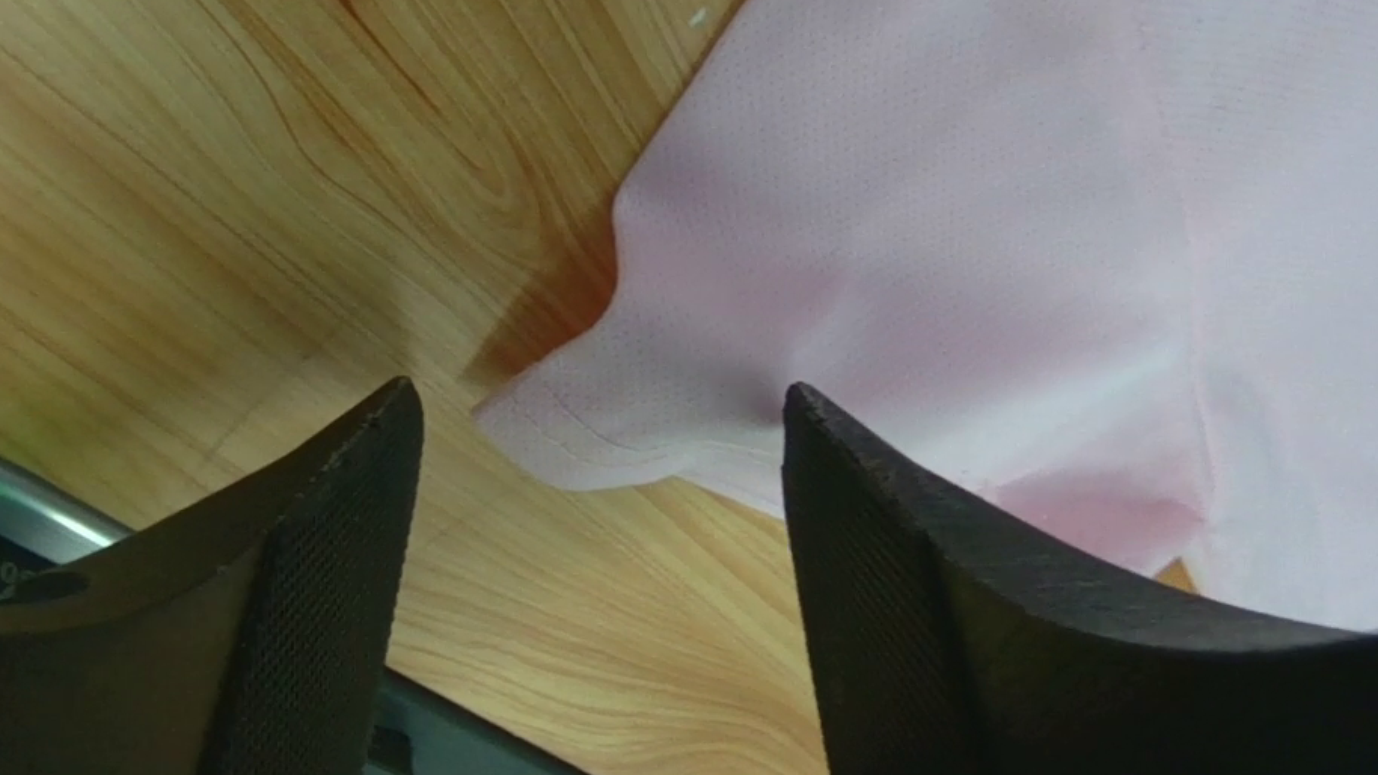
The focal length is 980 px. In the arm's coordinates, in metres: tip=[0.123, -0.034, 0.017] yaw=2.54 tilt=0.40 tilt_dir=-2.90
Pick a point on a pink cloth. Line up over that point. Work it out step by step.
Pink cloth: at (1090, 186)
Going straight down, the gripper lands at: (575, 344)
Error right in the picture ≈ 0.093 m
Error up in the picture ≈ 0.018 m
Picture right, in the arm's axes = (cos(yaw), sin(yaw)) = (cos(2.54), sin(2.54)) = (-0.824, 0.566)
Picture up, in the arm's axes = (-sin(yaw), cos(yaw)) = (-0.566, -0.824)
Move = error right × picture right + error up × picture up = 0.093 × (-0.824, 0.566) + 0.018 × (-0.566, -0.824) = (-0.087, 0.038) m
Goal = tip + move = (0.123, -0.034) + (-0.087, 0.038) = (0.036, 0.004) m
Distance to move = √((-0.087)² + 0.038²) = 0.095 m
Lined up already (within 0.02 m)? 0.095 ≥ 0.02, so no
